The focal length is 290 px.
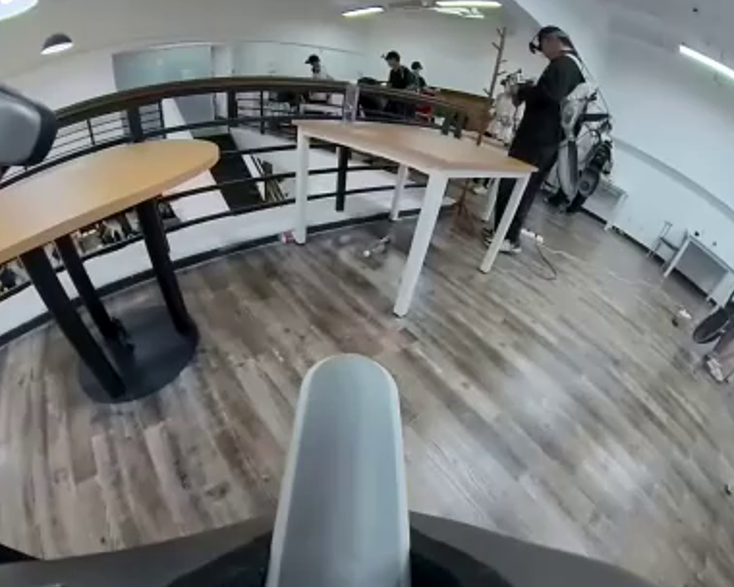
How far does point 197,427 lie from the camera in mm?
834

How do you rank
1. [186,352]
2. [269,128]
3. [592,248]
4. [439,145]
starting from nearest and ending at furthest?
1. [186,352]
2. [439,145]
3. [592,248]
4. [269,128]

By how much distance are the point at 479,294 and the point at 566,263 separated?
1433 mm

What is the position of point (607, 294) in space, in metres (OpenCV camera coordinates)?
(2.112, -0.093, 2.235)

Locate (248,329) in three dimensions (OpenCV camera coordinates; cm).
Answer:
(-54.0, 14.9, 125.9)

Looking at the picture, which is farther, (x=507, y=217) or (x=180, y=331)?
(x=507, y=217)

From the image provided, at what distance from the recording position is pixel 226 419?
87.9 cm

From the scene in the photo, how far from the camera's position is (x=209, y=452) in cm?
77.0

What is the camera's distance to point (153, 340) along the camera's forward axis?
110.8 cm

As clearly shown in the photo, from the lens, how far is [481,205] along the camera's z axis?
3337 millimetres

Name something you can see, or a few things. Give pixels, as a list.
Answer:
- pale rounded handle (340, 512)

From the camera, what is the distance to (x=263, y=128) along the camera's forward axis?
5.637 meters

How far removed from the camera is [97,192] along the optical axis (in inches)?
19.99

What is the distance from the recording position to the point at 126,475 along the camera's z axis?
63.6cm

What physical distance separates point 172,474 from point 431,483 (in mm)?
851

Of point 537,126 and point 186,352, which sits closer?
point 186,352

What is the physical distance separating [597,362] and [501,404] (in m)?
0.877

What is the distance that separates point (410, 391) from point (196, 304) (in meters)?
1.128
